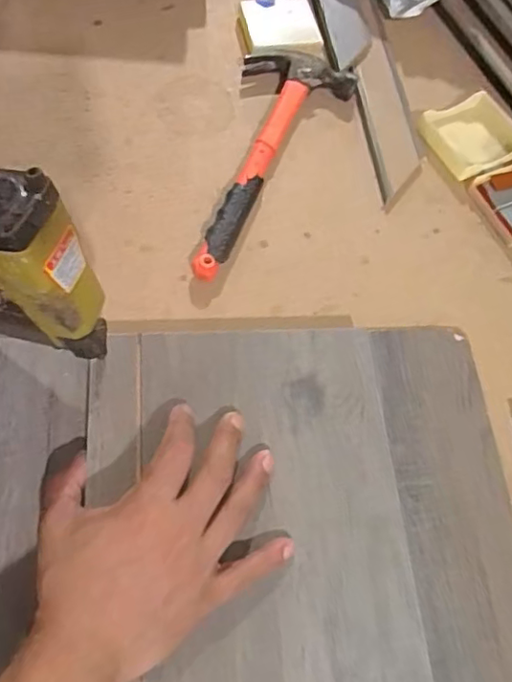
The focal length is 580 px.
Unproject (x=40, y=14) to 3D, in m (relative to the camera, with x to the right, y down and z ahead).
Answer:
(-0.208, -0.316, 0.522)

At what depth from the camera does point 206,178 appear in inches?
18.86

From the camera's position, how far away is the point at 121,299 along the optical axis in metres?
0.423

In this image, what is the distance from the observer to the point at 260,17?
0.532 meters

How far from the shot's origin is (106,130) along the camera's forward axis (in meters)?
0.483

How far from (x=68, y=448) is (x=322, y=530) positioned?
0.555 feet

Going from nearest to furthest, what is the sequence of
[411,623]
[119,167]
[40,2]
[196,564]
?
[196,564] → [411,623] → [119,167] → [40,2]

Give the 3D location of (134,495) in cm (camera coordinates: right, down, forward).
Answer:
(-6.7, 8.3, 31.9)

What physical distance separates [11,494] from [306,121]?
391 mm

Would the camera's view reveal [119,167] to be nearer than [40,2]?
Yes

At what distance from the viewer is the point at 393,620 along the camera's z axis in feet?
1.163

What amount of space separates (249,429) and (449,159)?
1.042 ft

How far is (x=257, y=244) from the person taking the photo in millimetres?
464

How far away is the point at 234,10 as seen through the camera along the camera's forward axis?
551 mm

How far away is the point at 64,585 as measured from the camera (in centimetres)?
30.1

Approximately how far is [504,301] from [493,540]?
18.5cm

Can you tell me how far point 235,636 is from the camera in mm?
340

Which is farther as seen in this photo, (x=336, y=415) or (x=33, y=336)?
(x=336, y=415)

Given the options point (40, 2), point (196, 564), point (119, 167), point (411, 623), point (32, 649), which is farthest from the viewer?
point (40, 2)

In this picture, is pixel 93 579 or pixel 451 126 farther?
pixel 451 126

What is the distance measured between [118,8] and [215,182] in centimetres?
22.5

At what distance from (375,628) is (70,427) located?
0.729 feet

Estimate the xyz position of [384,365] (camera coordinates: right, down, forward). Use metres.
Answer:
(0.093, 0.017, 0.430)
